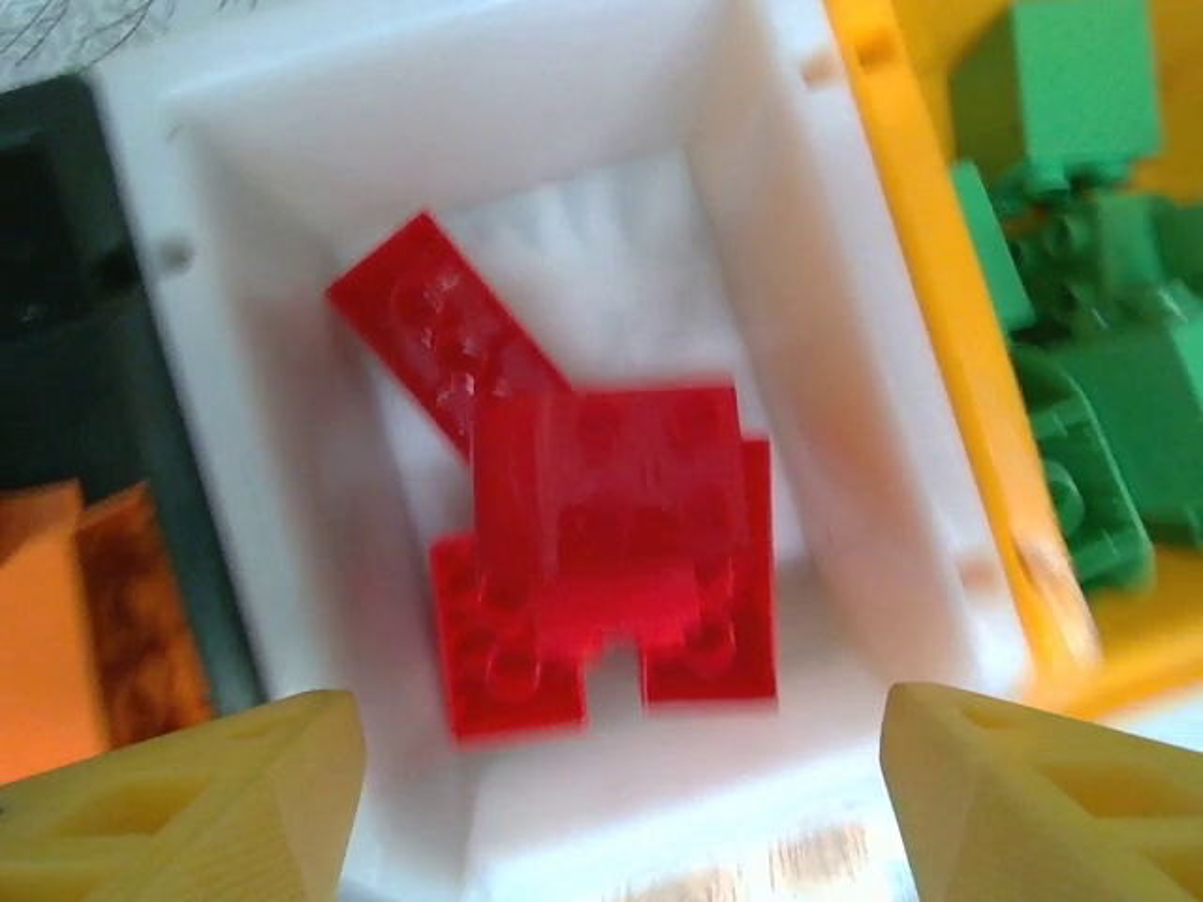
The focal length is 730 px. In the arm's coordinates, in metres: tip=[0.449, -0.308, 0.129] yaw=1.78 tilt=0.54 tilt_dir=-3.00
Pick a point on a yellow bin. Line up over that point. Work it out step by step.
Yellow bin: at (903, 190)
Going straight down, the gripper lands at: (610, 653)
Gap right in the picture ≈ 0.048 m
Gap up in the picture ≈ 0.079 m
Picture right, in the arm's axes = (cos(yaw), sin(yaw)) = (cos(1.78), sin(1.78)) = (-0.208, 0.978)
Picture up, in the arm's axes = (-sin(yaw), cos(yaw)) = (-0.978, -0.208)
Move = gap right × picture right + gap up × picture up = 0.048 × (-0.208, 0.978) + 0.079 × (-0.978, -0.208) = (-0.087, 0.031) m
Target = tip + move = (0.449, -0.308) + (-0.087, 0.031) = (0.362, -0.277) m
Length of the move = √((-0.087)² + 0.031²) = 0.092 m
Already lined up (within 0.02 m)? 0.092 ≥ 0.02, so no
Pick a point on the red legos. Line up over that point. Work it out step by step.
Red legos: at (602, 547)
Going straight down, the gripper lands at: (610, 653)
Gap right in the picture ≈ -0.001 m
Gap up in the picture ≈ 0.020 m
Picture right, in the arm's axes = (cos(yaw), sin(yaw)) = (cos(1.78), sin(1.78)) = (-0.208, 0.978)
Picture up, in the arm's axes = (-sin(yaw), cos(yaw)) = (-0.978, -0.208)
Move = gap right × picture right + gap up × picture up = -0.001 × (-0.208, 0.978) + 0.020 × (-0.978, -0.208) = (-0.019, -0.005) m
Target = tip + move = (0.449, -0.308) + (-0.019, -0.005) = (0.430, -0.313) m
Length of the move = √((-0.019)² + (-0.005)²) = 0.01965 m
Already lined up (within 0.02 m)? 0.01965 < 0.02, so yes
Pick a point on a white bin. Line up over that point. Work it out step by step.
White bin: at (886, 470)
Going straight down, the gripper lands at: (610, 653)
Gap right in the picture ≈ 0.049 m
Gap up in the picture ≈ 0.034 m
Picture right, in the arm's axes = (cos(yaw), sin(yaw)) = (cos(1.78), sin(1.78)) = (-0.208, 0.978)
Picture up, in the arm's axes = (-sin(yaw), cos(yaw)) = (-0.978, -0.208)
Move = gap right × picture right + gap up × picture up = 0.049 × (-0.208, 0.978) + 0.034 × (-0.978, -0.208) = (-0.043, 0.041) m
Target = tip + move = (0.449, -0.308) + (-0.043, 0.041) = (0.406, -0.267) m
Length of the move = √((-0.043)² + 0.041²) = 0.059 m
Already lined up (within 0.02 m)? 0.059 ≥ 0.02, so no
